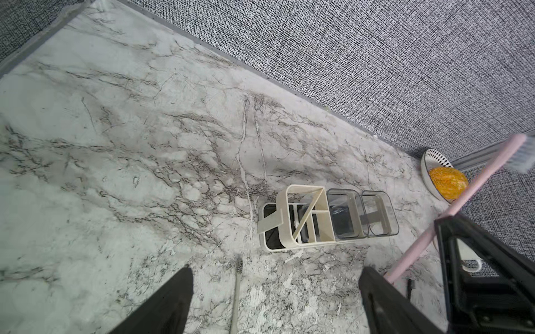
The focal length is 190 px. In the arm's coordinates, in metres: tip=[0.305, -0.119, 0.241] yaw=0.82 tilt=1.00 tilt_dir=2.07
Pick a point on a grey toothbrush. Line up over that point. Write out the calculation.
Grey toothbrush: pixel (240, 261)
Going straight down, the gripper lands at: (207, 271)
Offset right in the picture ≈ 0.050 m
Offset up in the picture ≈ 0.012 m
Picture right, in the arm's axes = (cos(yaw), sin(yaw)) = (cos(0.82), sin(0.82)) = (0.682, 0.731)
Picture up, in the arm's axes = (-sin(yaw), cos(yaw)) = (-0.731, 0.682)
Move = offset right × picture right + offset up × picture up = 0.050 × (0.682, 0.731) + 0.012 × (-0.731, 0.682) = (0.025, 0.045) m
Target = tip + move = (0.305, -0.119) + (0.025, 0.045) = (0.330, -0.074) m
Length of the move = √(0.025² + 0.045²) = 0.051 m
Already lined up (within 0.02 m)? 0.051 ≥ 0.02, so no
